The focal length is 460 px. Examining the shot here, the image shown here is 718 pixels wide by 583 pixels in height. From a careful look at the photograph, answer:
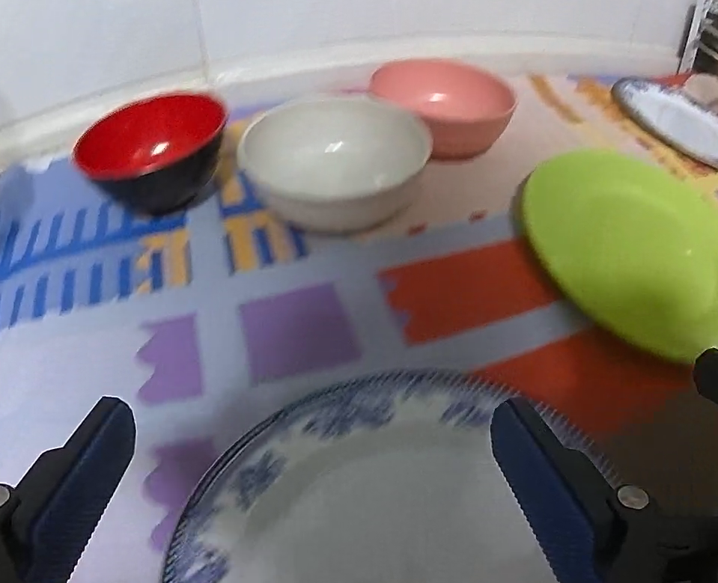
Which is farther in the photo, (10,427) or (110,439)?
(10,427)

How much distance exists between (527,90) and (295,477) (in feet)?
1.556

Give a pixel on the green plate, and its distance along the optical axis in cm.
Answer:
(640, 250), 30.6 cm

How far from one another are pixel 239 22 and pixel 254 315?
0.285 m

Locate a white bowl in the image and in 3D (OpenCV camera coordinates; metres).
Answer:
(334,162), at (-0.018, -0.100, 0.348)

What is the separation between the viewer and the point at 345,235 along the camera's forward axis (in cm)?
31.5

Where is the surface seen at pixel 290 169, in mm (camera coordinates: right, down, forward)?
(-50, -91, 332)

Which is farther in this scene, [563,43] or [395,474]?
[563,43]

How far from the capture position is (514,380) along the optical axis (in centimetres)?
24.2

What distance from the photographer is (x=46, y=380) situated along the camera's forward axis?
23.0 centimetres

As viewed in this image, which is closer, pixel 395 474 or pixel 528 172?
pixel 395 474

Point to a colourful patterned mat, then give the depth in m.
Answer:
(287, 319), 0.267 m

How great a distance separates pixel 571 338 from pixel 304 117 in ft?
0.816

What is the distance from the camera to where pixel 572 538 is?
0.229ft

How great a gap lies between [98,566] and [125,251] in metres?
0.219

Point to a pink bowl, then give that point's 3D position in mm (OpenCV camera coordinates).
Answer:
(441, 102), at (81, -178, 408)

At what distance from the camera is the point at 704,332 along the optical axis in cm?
25.0

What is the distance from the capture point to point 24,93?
322 mm

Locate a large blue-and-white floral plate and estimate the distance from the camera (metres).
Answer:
(378,551), 0.178 metres

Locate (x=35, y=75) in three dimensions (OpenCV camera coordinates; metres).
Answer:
(-0.298, -0.203, 0.316)

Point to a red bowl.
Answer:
(149, 146)

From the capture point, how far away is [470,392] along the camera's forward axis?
224 millimetres

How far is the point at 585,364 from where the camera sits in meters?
0.248
